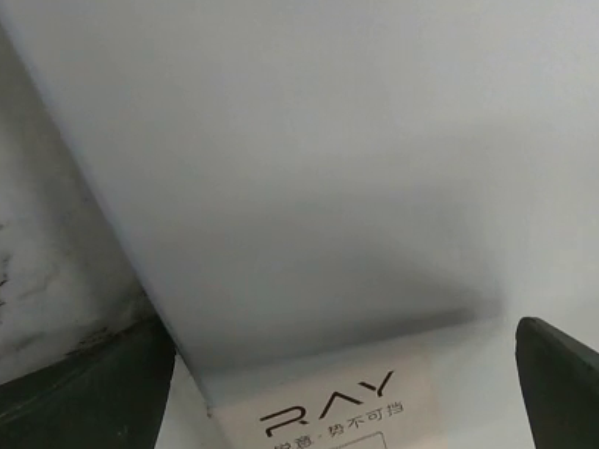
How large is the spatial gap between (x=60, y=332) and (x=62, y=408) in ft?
0.145

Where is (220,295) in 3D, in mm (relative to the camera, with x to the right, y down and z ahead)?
(-18, 17, 136)

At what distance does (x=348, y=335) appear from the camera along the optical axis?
0.489ft

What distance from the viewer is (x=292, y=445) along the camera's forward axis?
0.532 ft

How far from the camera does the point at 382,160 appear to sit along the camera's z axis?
0.431 ft

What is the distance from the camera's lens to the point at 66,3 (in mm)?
106

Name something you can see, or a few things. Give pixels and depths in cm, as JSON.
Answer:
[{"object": "folder", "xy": [410, 118], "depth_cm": 12.9}]

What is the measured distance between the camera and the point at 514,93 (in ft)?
0.432

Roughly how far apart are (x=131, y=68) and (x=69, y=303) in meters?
0.058

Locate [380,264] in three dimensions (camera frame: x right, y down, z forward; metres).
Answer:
(0.020, 0.010, 0.143)

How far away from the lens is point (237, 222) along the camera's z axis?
0.427 ft

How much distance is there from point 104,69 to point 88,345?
6.8cm

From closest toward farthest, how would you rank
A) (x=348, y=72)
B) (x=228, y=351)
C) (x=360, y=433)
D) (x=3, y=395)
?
(x=3, y=395), (x=348, y=72), (x=228, y=351), (x=360, y=433)

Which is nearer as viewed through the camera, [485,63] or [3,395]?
[3,395]

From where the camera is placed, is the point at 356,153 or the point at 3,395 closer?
the point at 3,395

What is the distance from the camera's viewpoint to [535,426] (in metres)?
0.124

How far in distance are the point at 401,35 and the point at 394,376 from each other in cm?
9.1

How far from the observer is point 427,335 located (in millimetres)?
156
